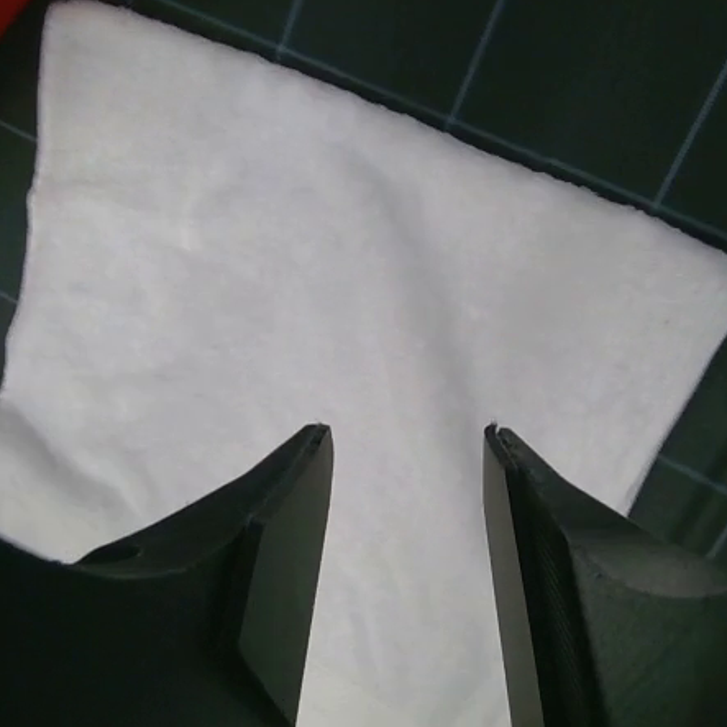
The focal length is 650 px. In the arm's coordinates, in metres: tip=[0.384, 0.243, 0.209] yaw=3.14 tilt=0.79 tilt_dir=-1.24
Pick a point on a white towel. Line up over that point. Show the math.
White towel: pixel (266, 256)
Spot straight below the gripper: (523, 347)
Offset right in the picture ≈ -0.143 m
Offset up in the picture ≈ 0.044 m
Picture right, in the arm's axes = (cos(yaw), sin(yaw)) = (cos(3.14), sin(3.14)) = (-1.000, 0.002)
Picture up, in the arm's axes = (-sin(yaw), cos(yaw)) = (-0.002, -1.000)
Move = offset right * picture right + offset up * picture up = -0.143 * (-1.000, 0.002) + 0.044 * (-0.002, -1.000) = (0.143, -0.044) m
Target = tip + move = (0.384, 0.243) + (0.143, -0.044) = (0.527, 0.199) m
Length of the move = sqrt(0.143^2 + (-0.044)^2) = 0.150 m
Lined up already (within 0.02 m)? 0.150 >= 0.02, so no
